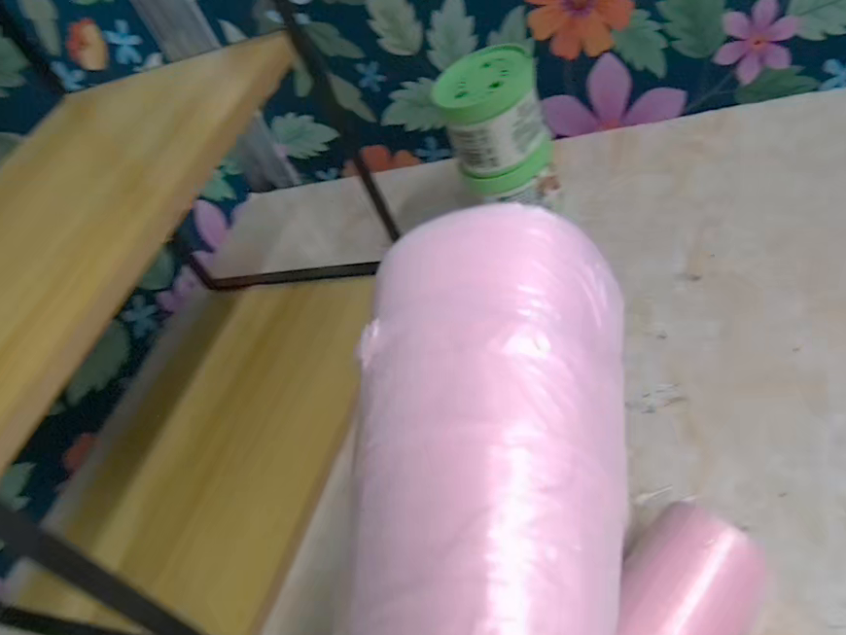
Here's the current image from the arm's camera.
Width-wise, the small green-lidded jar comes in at 6 cm.
